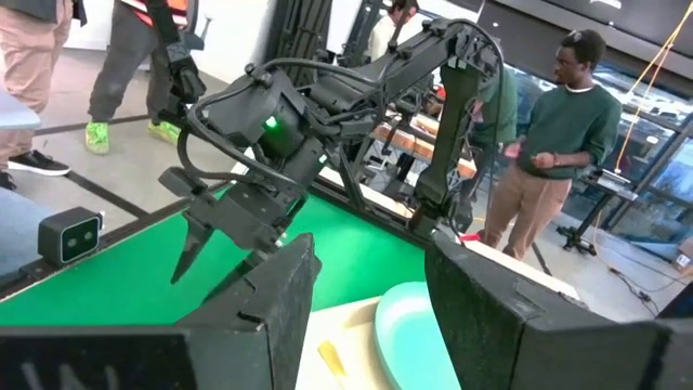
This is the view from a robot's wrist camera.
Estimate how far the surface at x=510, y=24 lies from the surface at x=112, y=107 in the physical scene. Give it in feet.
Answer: 12.2 feet
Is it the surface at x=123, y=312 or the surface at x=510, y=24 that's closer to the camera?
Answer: The surface at x=123, y=312
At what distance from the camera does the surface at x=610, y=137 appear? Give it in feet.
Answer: 5.9 feet
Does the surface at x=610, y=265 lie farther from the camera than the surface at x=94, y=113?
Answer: Yes
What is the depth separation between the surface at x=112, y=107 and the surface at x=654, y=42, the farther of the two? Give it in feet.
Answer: 4.4 feet
